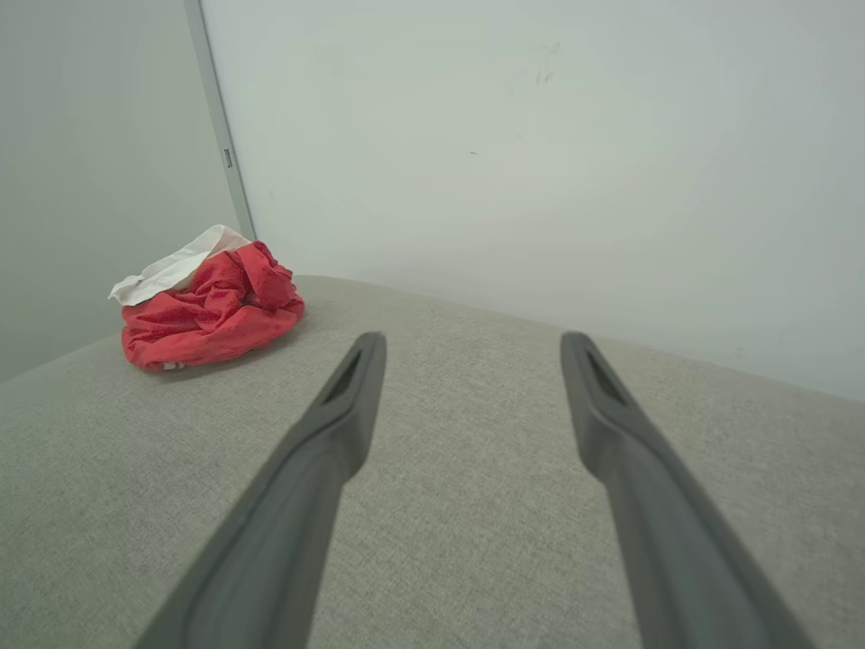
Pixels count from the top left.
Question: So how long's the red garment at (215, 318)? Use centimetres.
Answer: 16.7

